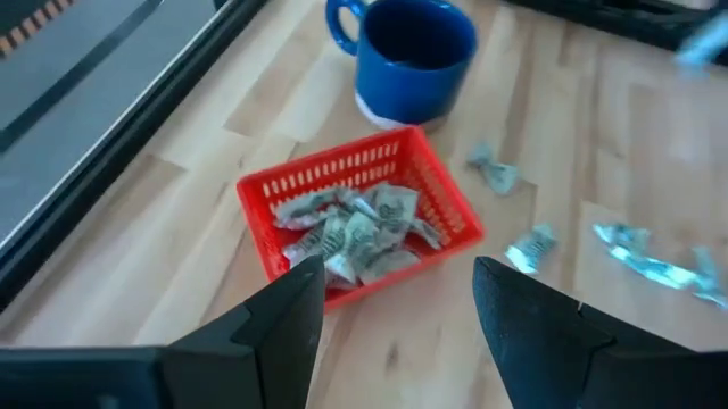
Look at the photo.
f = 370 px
How much farther forward along the approach axis is the dark blue mug at (413, 50) than the fingertips? Give it in cm. No need to be exact. Don't use digits.
Answer: thirty-two centimetres
How much farther forward along the approach axis is the red basket at (390, 157) than the fingertips? Give it in cm. No need to be exact. Don't use digits.
Answer: twenty-two centimetres
Does the dark blue mug at (413, 50) lie left or right of the jaws?
Answer: right
